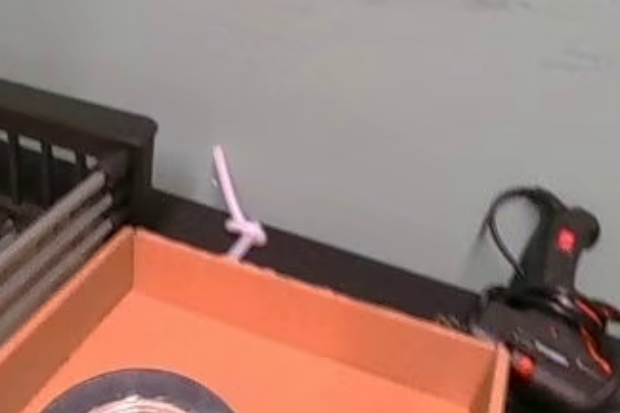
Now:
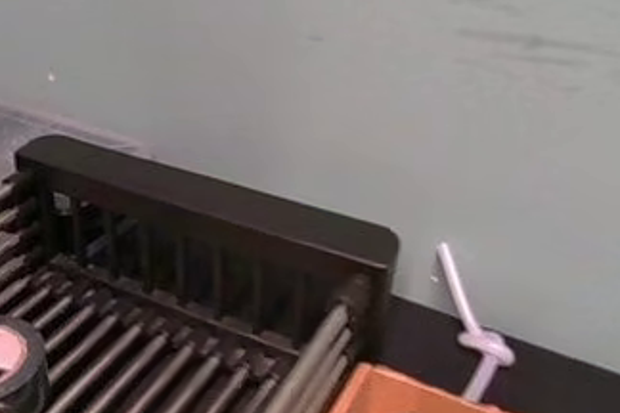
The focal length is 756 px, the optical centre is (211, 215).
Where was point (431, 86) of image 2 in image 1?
[199, 9]
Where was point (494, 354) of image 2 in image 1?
[250, 235]
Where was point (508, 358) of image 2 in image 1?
[261, 238]
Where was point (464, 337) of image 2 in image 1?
[229, 223]
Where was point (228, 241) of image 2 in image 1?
[18, 130]
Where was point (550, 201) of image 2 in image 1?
[293, 106]
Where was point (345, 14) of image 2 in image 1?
out of view
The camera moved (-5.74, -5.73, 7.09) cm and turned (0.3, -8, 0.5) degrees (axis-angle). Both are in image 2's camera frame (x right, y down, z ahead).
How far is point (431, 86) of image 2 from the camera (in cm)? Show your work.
Match in image 1: (199, 9)
Lens distortion: small
Corrected for the turn = (199, 9) rotated by (-0.3, 8, -0.5) degrees = (303, 11)
Parallax in x = 303 - 431 = -128 px
Pixels from centre = 303 - 211 = 92 px
Depth = (focal length * move right - pixels from centre * move ahead) / parallax = (756 * (-5.74) - 92 * 7.09) / (-128) = (-4339.44 - 652.28) / (-128) = -4991.72 / (-128) = 39.0 cm
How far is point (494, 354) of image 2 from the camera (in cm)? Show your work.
Match in image 1: (250, 235)
Lens distortion: small
Corrected for the turn = (250, 235) rotated by (-0.3, 8, -0.5) degrees = (358, 239)
Parallax in x = 358 - 494 = -136 px
Pixels from centre = 358 - 211 = 147 px
Depth = (focal length * move right - pixels from centre * move ahead) / parallax = (756 * (-5.74) - 147 * 7.09) / (-136) = (-4339.44 - 1042.23) / (-136) = -5381.67 / (-136) = 39.6 cm
